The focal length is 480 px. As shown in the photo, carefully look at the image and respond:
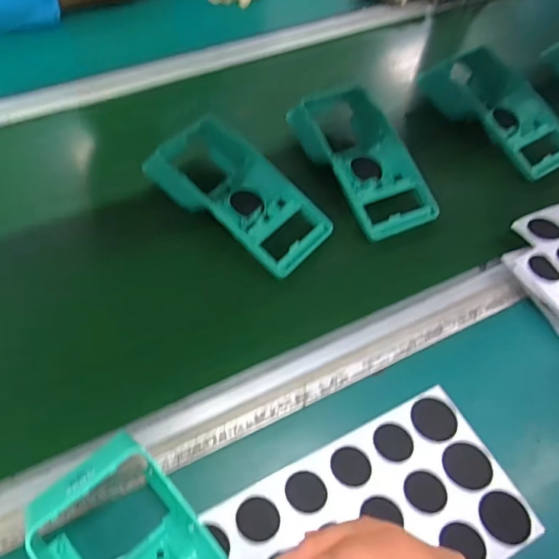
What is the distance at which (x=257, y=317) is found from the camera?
0.472m

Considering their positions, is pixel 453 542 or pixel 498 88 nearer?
pixel 453 542

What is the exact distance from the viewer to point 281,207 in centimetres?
46.7

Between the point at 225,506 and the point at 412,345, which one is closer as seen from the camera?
the point at 225,506

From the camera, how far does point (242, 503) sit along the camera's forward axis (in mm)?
319

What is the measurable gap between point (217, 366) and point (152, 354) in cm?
6.9

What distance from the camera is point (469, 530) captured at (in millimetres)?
320

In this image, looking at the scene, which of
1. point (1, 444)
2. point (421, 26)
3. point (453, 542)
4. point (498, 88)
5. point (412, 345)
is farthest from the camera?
point (421, 26)

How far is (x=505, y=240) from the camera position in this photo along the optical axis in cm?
47.8

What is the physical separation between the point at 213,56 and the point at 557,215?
17.94 inches

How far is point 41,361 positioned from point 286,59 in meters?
0.489

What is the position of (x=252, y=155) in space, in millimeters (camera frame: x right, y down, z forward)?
(-29, -123, 481)

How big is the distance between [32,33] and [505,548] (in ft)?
2.876

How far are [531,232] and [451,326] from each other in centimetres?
12.6

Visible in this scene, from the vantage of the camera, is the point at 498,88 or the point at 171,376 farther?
the point at 498,88

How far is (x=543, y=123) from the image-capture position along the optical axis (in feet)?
1.845

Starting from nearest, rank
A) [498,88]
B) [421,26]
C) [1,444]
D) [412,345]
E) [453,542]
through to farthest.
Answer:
[453,542]
[412,345]
[1,444]
[498,88]
[421,26]

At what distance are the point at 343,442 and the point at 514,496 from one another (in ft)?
0.395

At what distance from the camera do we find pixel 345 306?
0.475 metres

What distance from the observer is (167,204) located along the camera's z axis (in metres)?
0.481

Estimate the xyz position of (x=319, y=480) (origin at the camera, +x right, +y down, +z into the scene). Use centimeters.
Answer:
(2.7, 14.1, 33.2)

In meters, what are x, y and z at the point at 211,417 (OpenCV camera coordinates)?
(-0.052, 0.105, 0.356)

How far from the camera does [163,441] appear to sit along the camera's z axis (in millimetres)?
338
